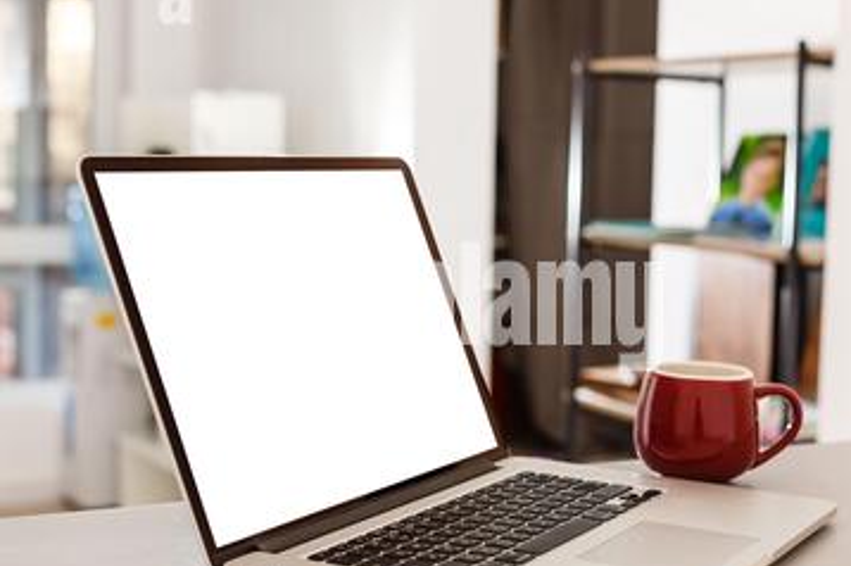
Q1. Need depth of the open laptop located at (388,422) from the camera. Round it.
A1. The range from the camera to the open laptop located at (388,422) is 132 cm.

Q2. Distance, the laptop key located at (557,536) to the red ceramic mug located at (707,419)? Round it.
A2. The real-world distance between the laptop key located at (557,536) and the red ceramic mug located at (707,419) is approximately 20 cm.

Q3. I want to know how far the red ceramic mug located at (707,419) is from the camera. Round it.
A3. The picture puts the red ceramic mug located at (707,419) at a depth of 141 cm.

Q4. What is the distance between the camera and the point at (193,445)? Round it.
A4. The distance from the camera to the point at (193,445) comes out to 117 cm.

